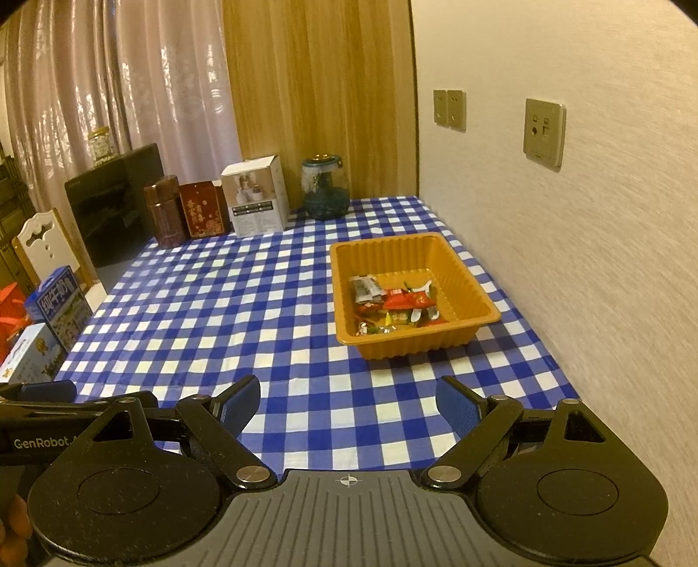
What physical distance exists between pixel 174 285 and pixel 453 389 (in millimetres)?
716

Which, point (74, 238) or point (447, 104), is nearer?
point (447, 104)

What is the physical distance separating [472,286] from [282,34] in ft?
2.61

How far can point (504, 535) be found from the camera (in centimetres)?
3.8

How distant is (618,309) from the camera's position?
0.893 ft

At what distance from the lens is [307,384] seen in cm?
42.6

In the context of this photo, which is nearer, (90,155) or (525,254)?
(525,254)

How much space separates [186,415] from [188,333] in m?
0.52

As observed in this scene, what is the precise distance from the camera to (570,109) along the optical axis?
27.5 cm

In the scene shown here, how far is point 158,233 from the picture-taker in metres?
0.82

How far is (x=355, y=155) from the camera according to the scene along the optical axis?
880 millimetres

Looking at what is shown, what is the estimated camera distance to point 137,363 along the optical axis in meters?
0.47

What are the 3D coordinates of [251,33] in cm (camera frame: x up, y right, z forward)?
(71.7, -25.5, 62.3)

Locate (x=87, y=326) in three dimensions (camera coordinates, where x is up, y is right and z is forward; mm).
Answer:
(-55, -594, 568)

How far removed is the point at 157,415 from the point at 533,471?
98 millimetres

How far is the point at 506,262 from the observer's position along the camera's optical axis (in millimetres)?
527

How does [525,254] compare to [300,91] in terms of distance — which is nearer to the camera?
[525,254]

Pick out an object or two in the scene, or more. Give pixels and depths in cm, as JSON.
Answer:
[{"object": "orange tray", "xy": [463, 279], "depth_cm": 49.2}]
